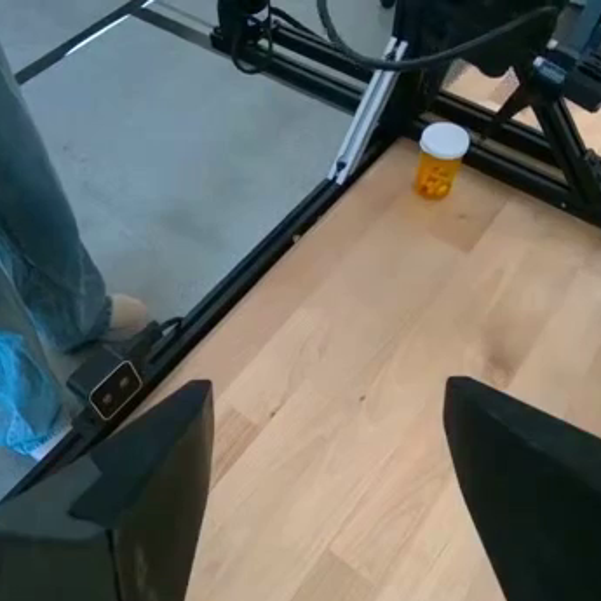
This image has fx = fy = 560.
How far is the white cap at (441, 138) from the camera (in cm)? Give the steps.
Physical span ≈ 4.4 cm
Opposite edges: (426, 131), (466, 151)
Span in the image = √((466 - 426)² + (151 - 131)²) = 45 px
Depth = focal length · physical span / span in the image = 560 · 4.4 / 45 = 54.8 cm
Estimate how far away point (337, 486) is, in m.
0.433
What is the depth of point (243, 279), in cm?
54.2
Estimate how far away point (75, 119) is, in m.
1.895
